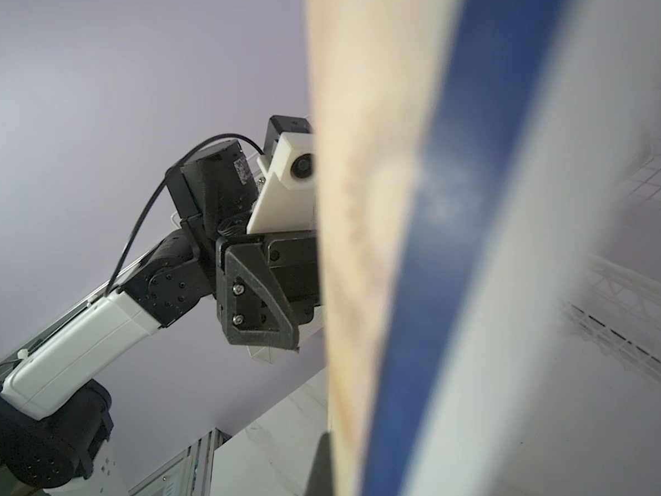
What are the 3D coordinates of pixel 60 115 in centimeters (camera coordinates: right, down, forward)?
(-44.5, -20.4, 62.5)

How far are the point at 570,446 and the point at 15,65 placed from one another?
36.92 inches

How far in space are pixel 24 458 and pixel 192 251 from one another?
11.45 inches

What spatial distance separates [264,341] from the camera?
246 millimetres

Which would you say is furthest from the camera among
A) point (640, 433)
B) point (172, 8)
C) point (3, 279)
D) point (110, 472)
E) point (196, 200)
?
point (3, 279)

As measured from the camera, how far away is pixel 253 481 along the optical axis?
710mm

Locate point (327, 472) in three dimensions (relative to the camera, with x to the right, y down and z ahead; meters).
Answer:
(0.000, 0.043, 0.079)

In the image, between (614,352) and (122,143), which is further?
(122,143)

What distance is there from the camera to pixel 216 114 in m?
0.665

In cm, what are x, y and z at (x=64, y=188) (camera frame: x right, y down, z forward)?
(-46.3, -9.7, 66.2)

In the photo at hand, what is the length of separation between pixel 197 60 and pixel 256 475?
27.64 inches

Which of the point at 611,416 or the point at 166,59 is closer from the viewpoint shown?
the point at 611,416

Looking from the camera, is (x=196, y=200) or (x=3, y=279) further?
(x=3, y=279)

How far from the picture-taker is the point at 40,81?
605mm

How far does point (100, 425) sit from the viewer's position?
0.468 meters

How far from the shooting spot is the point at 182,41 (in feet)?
2.039

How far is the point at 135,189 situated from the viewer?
0.684m

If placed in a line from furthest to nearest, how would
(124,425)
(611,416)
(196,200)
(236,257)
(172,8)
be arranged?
(124,425) > (172,8) > (611,416) > (196,200) > (236,257)

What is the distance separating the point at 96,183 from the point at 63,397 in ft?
1.278

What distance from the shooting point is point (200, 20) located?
61.6 centimetres

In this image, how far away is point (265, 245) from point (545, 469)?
43.6 centimetres

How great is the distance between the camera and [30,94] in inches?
23.97

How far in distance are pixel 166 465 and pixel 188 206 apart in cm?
79.9
